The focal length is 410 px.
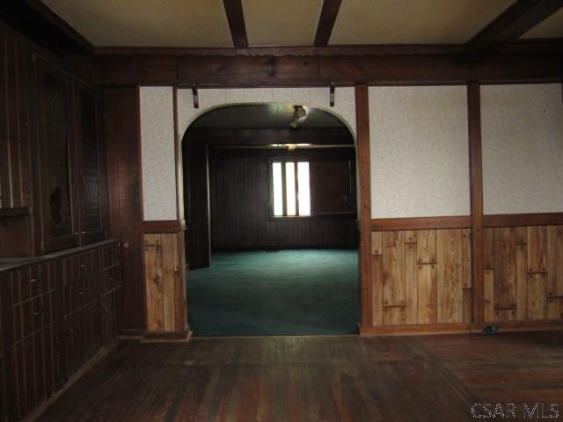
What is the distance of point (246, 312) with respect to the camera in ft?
15.8

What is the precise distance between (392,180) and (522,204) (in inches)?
50.5

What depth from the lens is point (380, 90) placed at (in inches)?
157

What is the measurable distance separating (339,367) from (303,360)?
0.31 m

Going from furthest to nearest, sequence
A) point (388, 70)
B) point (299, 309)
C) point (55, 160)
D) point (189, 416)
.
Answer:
1. point (299, 309)
2. point (388, 70)
3. point (55, 160)
4. point (189, 416)

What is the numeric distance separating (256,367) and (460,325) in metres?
2.07

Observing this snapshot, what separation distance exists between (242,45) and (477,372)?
3309 mm

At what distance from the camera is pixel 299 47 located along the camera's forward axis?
382 centimetres

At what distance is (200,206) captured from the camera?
325 inches

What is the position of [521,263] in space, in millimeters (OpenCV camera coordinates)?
(2326, 508, 4020)

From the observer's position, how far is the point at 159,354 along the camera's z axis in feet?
11.7

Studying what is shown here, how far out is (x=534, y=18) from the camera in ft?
10.0

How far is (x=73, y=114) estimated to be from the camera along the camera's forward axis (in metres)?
3.33

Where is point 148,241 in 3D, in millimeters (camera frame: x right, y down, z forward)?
(-1271, 290, 3951)

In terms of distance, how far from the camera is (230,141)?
8523mm

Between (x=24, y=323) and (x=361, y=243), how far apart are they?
277 centimetres

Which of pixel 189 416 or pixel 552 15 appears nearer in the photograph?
pixel 189 416

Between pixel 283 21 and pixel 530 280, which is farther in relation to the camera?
pixel 530 280

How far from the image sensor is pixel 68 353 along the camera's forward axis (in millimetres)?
2922

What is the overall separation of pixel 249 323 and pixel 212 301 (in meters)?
1.11

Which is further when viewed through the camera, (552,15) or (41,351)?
(552,15)

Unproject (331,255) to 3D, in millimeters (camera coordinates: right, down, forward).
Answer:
(1161, 1037, 9672)

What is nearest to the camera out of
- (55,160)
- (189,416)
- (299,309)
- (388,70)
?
(189,416)
